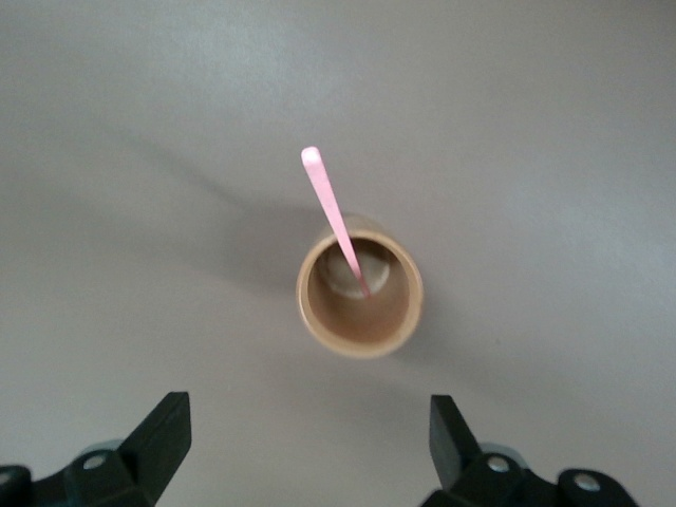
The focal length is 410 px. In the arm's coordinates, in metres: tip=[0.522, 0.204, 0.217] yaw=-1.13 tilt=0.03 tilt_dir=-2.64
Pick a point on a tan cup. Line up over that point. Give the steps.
Tan cup: at (357, 326)
Spot straight below the gripper: (322, 319)
Offset right in the image: about 0.025 m
Offset up in the image: about -0.016 m
Image right, in the arm's axes = (cos(yaw), sin(yaw)) = (cos(-1.13), sin(-1.13)) = (0.427, -0.904)
Image up, in the arm's axes = (-sin(yaw), cos(yaw)) = (0.904, 0.427)
Move = offset right * image right + offset up * image up = 0.025 * (0.427, -0.904) + (-0.016) * (0.904, 0.427) = (-0.004, -0.029) m
Target = tip + move = (0.522, 0.204) + (-0.004, -0.029) = (0.518, 0.175) m
Distance to move = sqrt((-0.004)^2 + (-0.029)^2) = 0.029 m
Lined up already (within 0.02 m)? 0.029 >= 0.02, so no
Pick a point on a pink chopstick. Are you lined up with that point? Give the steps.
Pink chopstick: at (311, 157)
Spot straight below the gripper: (322, 319)
Offset right in the image: about 0.000 m
Offset up in the image: about 0.098 m
Image right, in the arm's axes = (cos(yaw), sin(yaw)) = (cos(-1.13), sin(-1.13)) = (0.427, -0.904)
Image up, in the arm's axes = (-sin(yaw), cos(yaw)) = (0.904, 0.427)
Move = offset right * image right + offset up * image up = 0.000 * (0.427, -0.904) + 0.098 * (0.904, 0.427) = (0.089, 0.042) m
Target = tip + move = (0.522, 0.204) + (0.089, 0.042) = (0.611, 0.246) m
Distance to move = sqrt(0.089^2 + 0.042^2) = 0.098 m
Lined up (within 0.02 m)? 0.098 >= 0.02, so no
